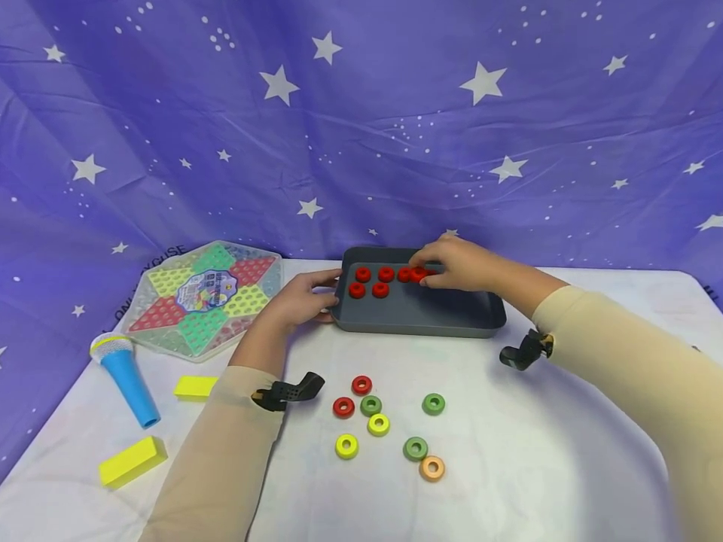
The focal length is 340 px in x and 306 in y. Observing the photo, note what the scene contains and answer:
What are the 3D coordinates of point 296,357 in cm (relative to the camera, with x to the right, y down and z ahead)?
(-10.1, 14.7, 53.3)

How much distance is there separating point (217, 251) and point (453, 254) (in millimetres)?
473

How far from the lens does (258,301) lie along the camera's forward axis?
592 mm

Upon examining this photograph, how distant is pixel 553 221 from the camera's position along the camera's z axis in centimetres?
53.5

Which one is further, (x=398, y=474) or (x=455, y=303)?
(x=455, y=303)

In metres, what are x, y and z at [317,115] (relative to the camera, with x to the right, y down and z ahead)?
(-0.055, -0.215, 0.430)

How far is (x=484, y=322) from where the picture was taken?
1.797 feet

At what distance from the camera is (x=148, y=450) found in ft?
1.371

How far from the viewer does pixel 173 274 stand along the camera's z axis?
648mm

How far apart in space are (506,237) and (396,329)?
255 mm

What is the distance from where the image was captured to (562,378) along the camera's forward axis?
478 millimetres

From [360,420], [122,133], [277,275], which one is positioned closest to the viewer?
[360,420]

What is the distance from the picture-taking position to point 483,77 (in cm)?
37.5

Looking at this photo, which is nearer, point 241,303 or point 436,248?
point 436,248

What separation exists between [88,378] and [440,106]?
2.103 ft

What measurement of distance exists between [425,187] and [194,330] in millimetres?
438

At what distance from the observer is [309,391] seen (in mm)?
424

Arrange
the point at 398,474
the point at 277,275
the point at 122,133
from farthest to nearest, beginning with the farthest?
the point at 277,275 → the point at 122,133 → the point at 398,474

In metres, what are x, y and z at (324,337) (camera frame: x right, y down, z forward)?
(-0.059, 0.119, 0.556)

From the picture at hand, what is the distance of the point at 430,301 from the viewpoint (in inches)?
22.94

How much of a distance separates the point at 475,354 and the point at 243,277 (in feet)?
1.400

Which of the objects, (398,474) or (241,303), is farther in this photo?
(241,303)

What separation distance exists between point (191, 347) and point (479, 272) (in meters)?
0.449
